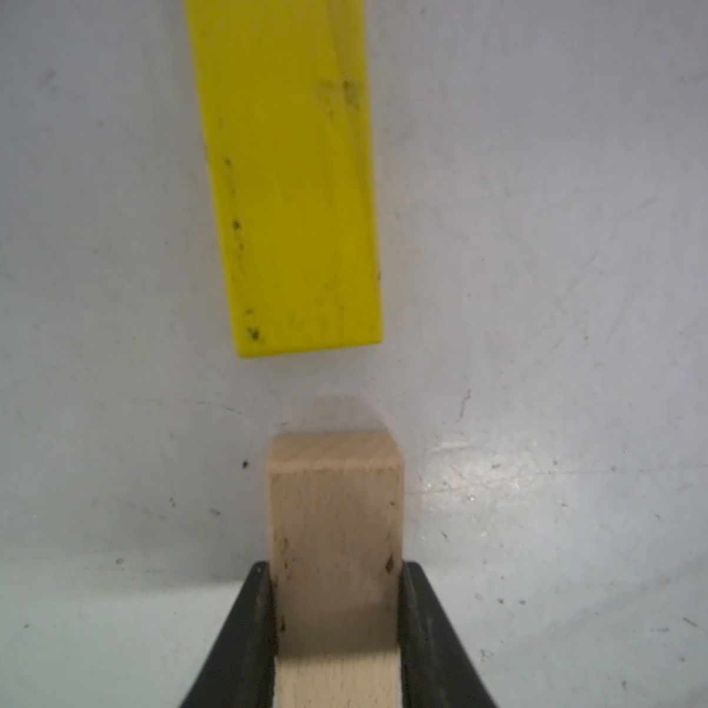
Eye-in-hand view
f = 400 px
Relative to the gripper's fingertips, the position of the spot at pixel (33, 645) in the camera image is lower.
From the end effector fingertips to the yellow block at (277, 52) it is 10.1 cm.
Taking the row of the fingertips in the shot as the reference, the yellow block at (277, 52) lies above it.
